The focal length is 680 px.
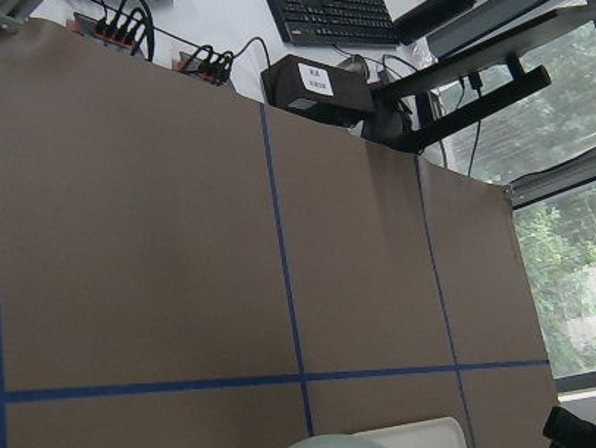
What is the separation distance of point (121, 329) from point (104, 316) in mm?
22

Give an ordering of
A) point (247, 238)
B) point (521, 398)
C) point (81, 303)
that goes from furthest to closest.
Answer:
point (521, 398), point (247, 238), point (81, 303)

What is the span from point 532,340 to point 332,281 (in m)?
0.643

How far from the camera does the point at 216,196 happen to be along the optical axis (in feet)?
2.812

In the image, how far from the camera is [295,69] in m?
1.173

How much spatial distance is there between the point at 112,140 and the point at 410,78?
60.5 centimetres

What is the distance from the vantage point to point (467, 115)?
1363 millimetres

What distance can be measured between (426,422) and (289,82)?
0.599 metres

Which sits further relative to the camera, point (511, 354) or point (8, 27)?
point (511, 354)

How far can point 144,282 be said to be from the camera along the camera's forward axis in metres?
0.729

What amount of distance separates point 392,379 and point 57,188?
1.863 feet

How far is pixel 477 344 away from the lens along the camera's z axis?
1237 mm

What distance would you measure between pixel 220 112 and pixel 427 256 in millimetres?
487

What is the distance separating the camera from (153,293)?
73.4 cm

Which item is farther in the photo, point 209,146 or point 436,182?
point 436,182

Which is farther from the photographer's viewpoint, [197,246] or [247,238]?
[247,238]

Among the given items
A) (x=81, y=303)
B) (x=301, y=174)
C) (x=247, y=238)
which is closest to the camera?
(x=81, y=303)

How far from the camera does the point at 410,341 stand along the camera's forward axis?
1.075m

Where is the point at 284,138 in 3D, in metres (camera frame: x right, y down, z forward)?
(-0.021, -0.124, 1.003)

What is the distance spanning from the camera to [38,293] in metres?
0.634

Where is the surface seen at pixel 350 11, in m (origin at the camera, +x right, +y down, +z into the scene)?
(0.112, -0.460, 1.500)

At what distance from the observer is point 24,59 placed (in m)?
0.711

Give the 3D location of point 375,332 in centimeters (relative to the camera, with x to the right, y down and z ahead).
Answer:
(11.5, 16.3, 101.3)
